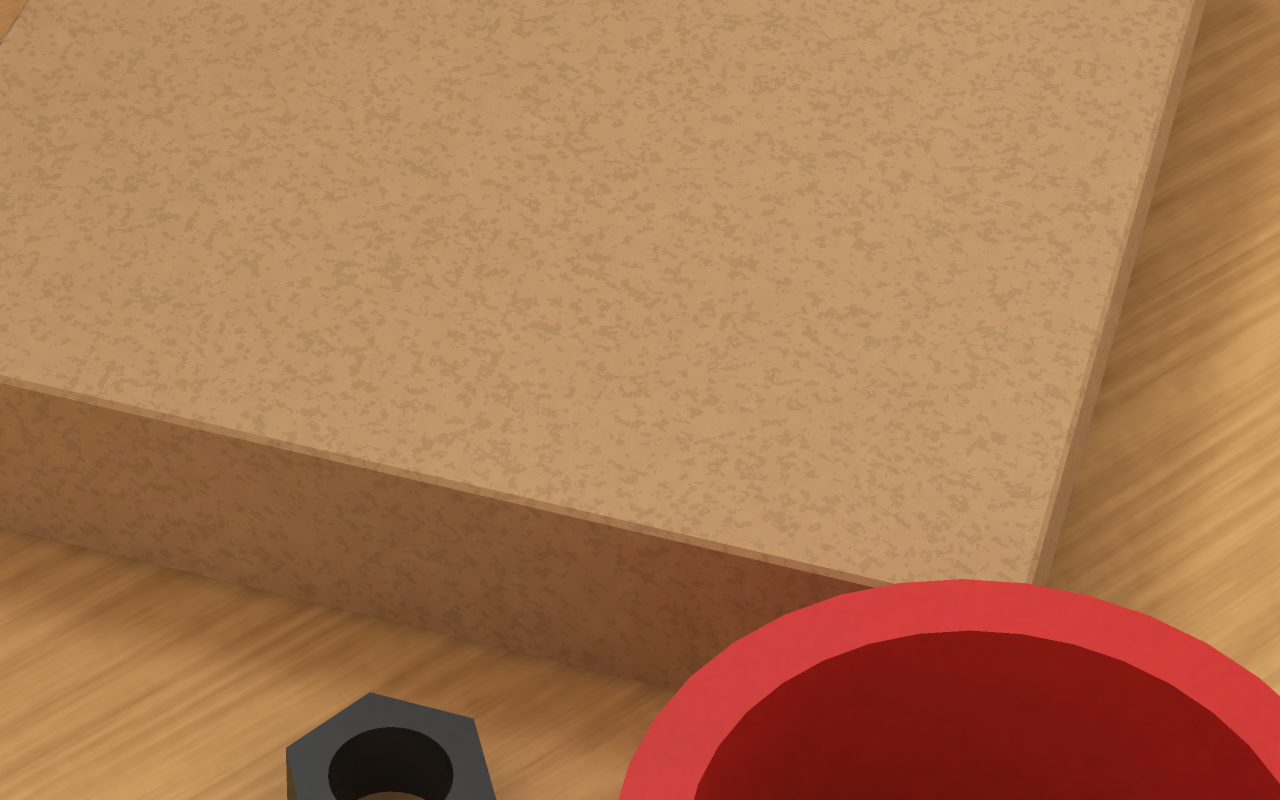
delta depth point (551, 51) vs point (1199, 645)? 4.1 inches.
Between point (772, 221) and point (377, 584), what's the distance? 3.2 inches.
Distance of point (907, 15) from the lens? 23.3 inches.
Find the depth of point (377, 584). 21.0 inches.
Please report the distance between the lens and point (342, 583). 21.1 inches.
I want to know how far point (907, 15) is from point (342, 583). 5.3 inches.
